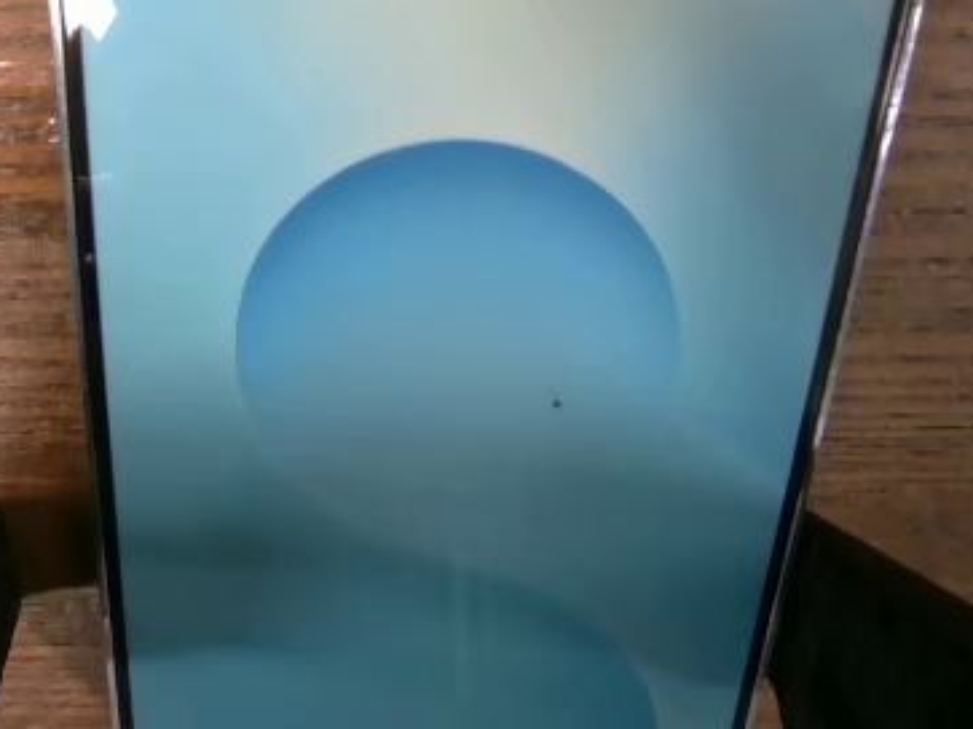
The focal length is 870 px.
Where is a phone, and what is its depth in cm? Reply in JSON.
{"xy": [483, 46], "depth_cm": 7.1}
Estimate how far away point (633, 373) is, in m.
0.079
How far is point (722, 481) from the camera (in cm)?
8.3
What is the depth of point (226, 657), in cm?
9.0
